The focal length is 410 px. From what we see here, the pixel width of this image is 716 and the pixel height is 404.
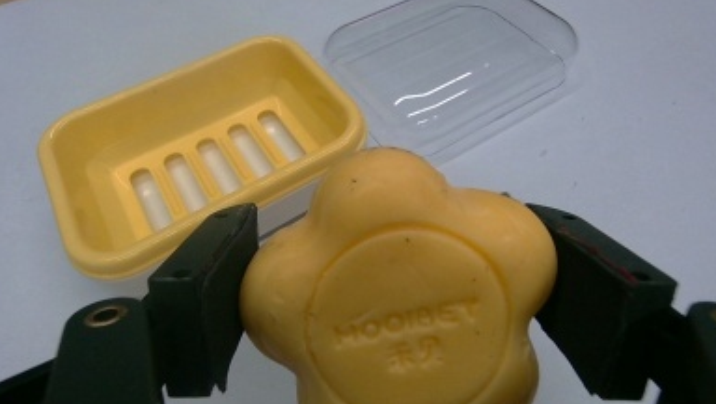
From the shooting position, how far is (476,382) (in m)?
0.065

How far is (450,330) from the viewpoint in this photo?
0.214 ft

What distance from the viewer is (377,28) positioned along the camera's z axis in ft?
0.887

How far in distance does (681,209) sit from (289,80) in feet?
0.658

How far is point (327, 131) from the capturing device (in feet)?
0.651

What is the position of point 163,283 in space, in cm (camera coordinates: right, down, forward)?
(-3.1, 1.3, 6.4)

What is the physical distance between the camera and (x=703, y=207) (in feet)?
0.627

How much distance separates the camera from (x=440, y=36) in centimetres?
26.5

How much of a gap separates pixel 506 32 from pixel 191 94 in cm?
19.9

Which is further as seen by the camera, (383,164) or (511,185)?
(511,185)

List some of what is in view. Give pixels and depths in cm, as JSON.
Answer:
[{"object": "yellow slotted soap dish", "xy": [206, 151], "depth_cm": 20.7}, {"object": "yellow flower-shaped soap bar", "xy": [401, 309], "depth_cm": 6.5}]

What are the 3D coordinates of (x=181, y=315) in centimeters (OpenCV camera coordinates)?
(-2.8, 1.8, 6.4)

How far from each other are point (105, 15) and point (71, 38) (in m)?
0.030

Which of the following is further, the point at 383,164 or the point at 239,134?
the point at 239,134

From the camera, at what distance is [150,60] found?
0.259 meters

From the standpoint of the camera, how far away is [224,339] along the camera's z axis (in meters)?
0.072

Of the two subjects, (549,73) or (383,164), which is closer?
(383,164)
